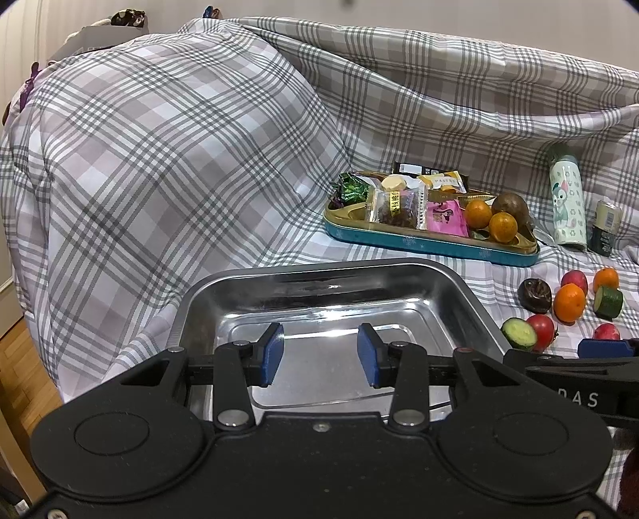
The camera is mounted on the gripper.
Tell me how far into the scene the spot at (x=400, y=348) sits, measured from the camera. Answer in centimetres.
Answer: approximately 9.9 centimeters
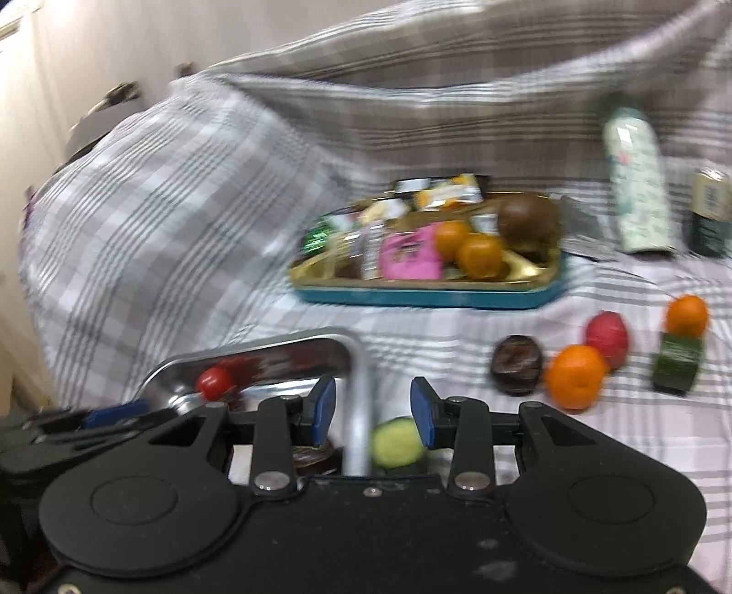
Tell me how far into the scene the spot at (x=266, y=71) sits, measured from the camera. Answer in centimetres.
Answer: approximately 43.6 centimeters
